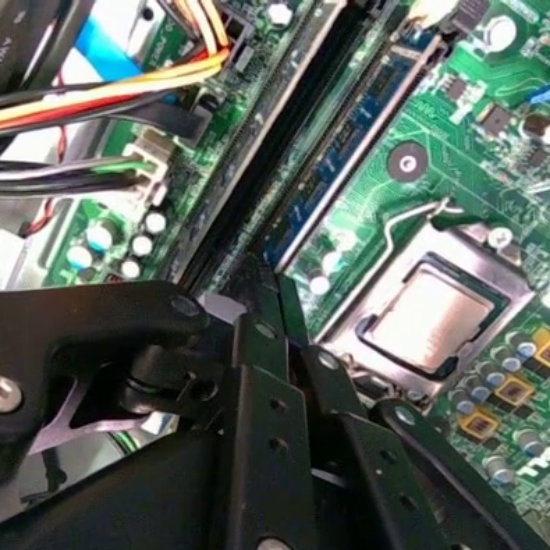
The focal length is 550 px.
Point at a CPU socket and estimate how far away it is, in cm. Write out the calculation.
Pixel: (432, 313)
Edge pixels: (367, 372), (489, 250)
Size in the image = √((489 - 367)² + (372 - 250)²) = 173 px
True size ≈ 5.6 cm
Distance from the camera = focal length × true size / size in the image = 550 × 5.6 / 173 = 17.8 cm
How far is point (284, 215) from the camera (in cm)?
17.1
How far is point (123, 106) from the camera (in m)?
0.117
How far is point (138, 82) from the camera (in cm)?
11.5
